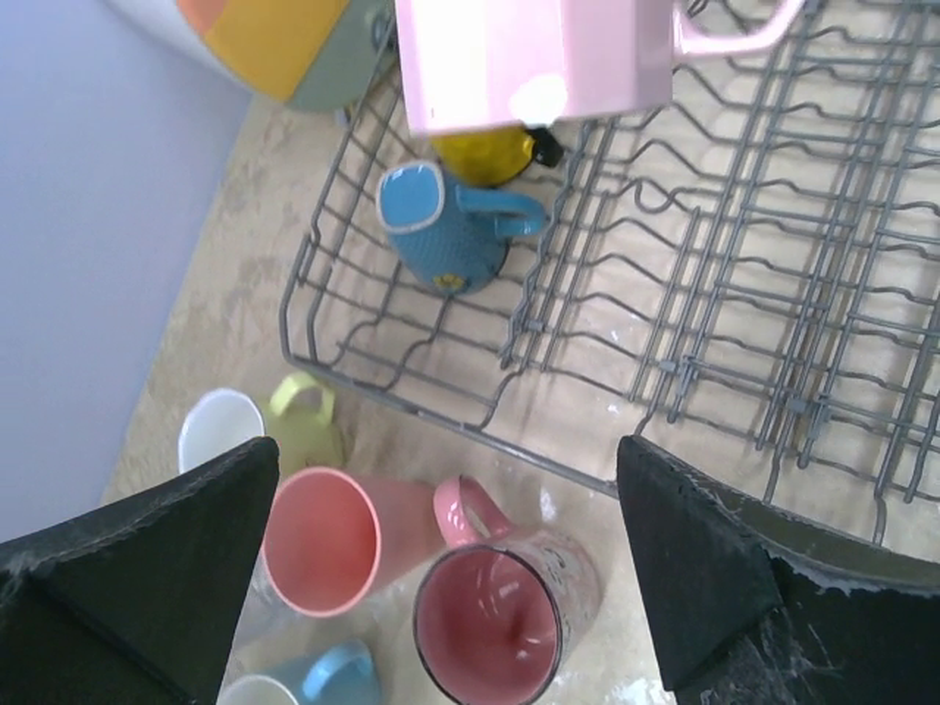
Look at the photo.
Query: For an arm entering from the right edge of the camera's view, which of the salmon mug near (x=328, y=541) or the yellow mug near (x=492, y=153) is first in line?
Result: the yellow mug
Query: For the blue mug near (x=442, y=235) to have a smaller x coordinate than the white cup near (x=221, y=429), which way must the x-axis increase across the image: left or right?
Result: left
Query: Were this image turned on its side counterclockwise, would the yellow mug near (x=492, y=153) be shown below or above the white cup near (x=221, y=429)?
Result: above
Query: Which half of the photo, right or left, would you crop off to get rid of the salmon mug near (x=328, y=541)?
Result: left
